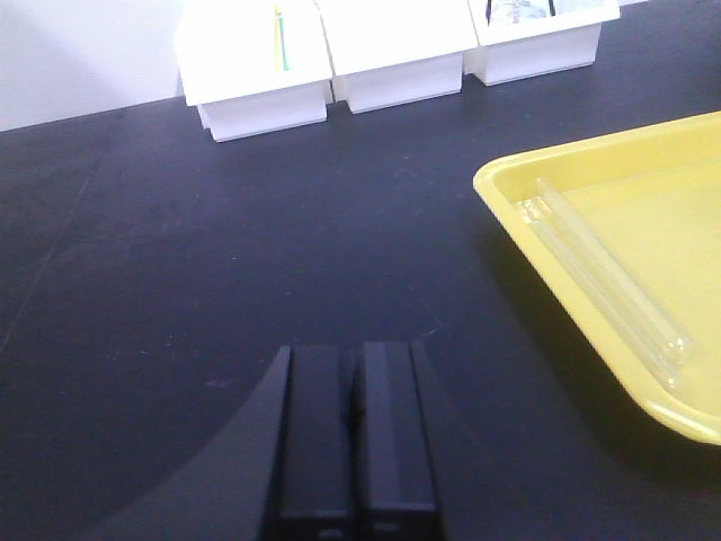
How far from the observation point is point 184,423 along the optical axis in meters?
0.305

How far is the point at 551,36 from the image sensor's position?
61.5 cm

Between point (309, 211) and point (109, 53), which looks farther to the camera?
point (109, 53)

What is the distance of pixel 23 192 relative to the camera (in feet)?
1.974

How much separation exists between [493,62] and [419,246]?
1.056ft

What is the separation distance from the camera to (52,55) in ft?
2.457

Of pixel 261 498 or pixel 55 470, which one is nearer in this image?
pixel 261 498

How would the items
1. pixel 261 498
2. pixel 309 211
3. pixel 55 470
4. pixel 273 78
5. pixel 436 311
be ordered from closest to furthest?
pixel 261 498 → pixel 55 470 → pixel 436 311 → pixel 309 211 → pixel 273 78

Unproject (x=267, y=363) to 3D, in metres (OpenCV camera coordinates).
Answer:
(-0.048, 0.071, 0.332)

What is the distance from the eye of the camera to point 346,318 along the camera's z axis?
354 millimetres

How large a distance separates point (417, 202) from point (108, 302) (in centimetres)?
24.9

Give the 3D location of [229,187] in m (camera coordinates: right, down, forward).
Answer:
(-0.114, -0.055, 0.535)

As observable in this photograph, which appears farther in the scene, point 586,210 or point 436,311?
point 586,210

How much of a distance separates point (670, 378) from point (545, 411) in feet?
0.219

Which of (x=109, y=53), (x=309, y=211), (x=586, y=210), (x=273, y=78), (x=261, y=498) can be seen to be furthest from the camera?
(x=109, y=53)

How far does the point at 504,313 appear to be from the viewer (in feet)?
1.091

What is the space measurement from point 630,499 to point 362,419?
20.0 centimetres

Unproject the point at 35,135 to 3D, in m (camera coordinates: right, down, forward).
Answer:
(-0.419, -0.147, 0.755)

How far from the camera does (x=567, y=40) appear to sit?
2.039ft

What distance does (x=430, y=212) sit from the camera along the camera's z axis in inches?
17.36

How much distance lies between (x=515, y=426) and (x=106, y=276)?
1.065 ft

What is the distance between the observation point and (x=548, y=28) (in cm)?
60.0

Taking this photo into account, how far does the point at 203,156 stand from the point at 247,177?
0.090 metres
